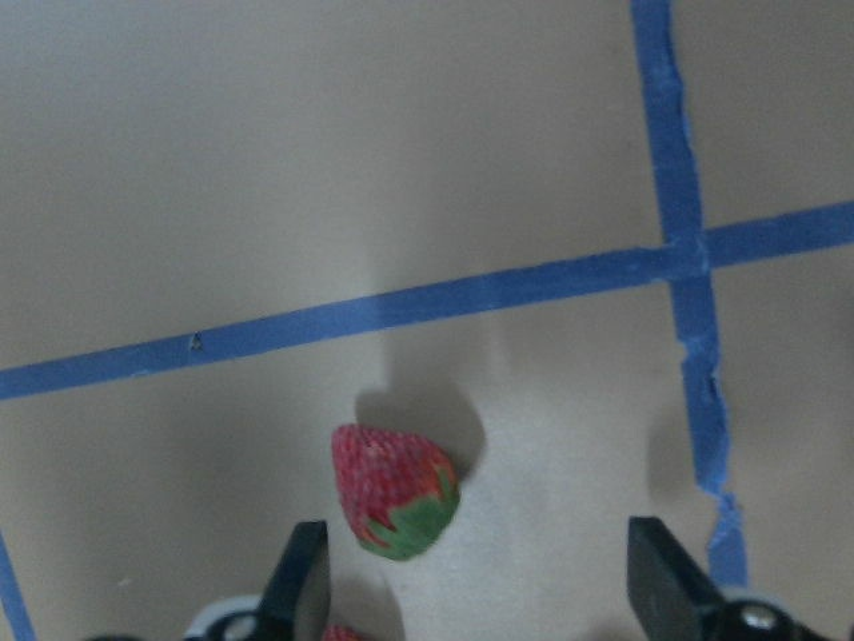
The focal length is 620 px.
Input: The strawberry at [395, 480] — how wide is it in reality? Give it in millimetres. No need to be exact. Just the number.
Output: 30
